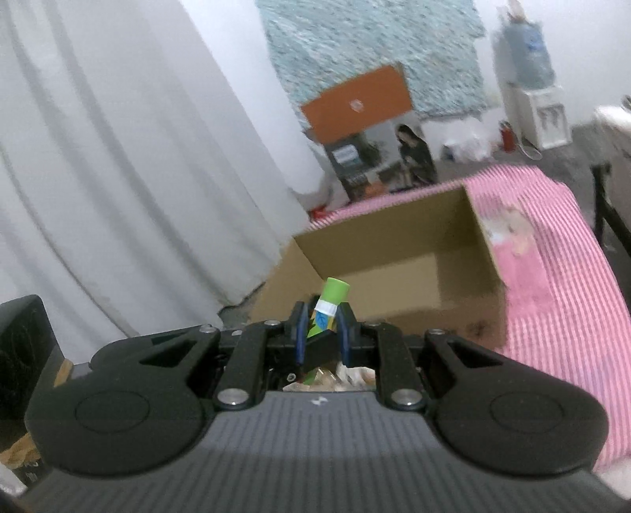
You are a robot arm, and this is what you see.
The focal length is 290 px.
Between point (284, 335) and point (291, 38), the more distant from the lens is point (291, 38).
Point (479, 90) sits 1.44 meters from the camera.
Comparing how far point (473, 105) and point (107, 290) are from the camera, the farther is point (473, 105).
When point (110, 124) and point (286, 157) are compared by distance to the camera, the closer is point (110, 124).
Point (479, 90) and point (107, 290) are 2.20 meters apart.
